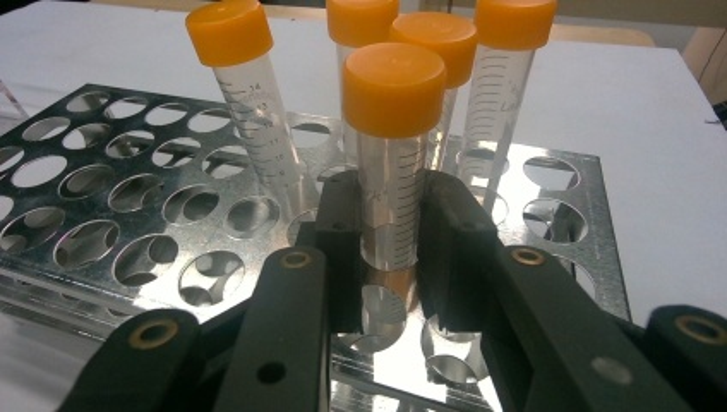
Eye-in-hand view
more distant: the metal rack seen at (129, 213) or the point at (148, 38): The point at (148, 38)
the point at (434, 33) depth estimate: 82 mm
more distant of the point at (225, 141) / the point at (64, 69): The point at (64, 69)
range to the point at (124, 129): 160 mm
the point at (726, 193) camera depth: 222 mm
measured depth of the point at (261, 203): 126 mm
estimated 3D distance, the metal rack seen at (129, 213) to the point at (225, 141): 45 mm
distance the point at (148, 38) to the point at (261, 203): 408 mm
